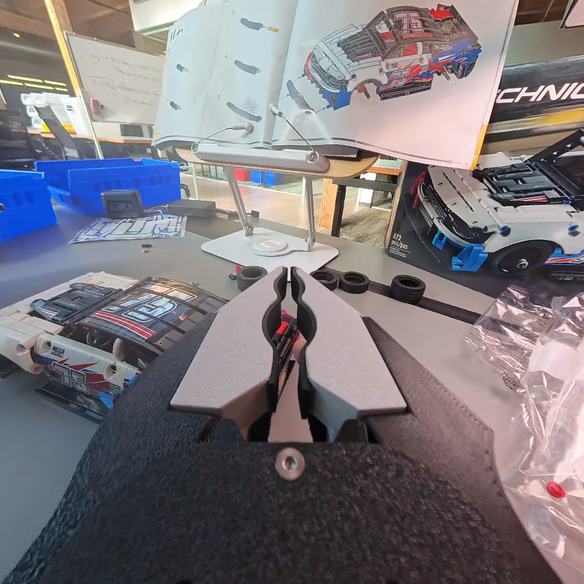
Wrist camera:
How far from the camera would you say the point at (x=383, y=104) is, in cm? That's 28.0 cm.
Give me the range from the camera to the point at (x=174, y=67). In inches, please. Depth: 15.1 in.
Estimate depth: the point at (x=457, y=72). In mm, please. Somewhere near 279 mm.
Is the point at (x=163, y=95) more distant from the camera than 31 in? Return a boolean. false
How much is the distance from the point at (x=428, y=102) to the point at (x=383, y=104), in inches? It comes to 2.1 in.
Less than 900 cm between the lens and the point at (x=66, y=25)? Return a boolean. true
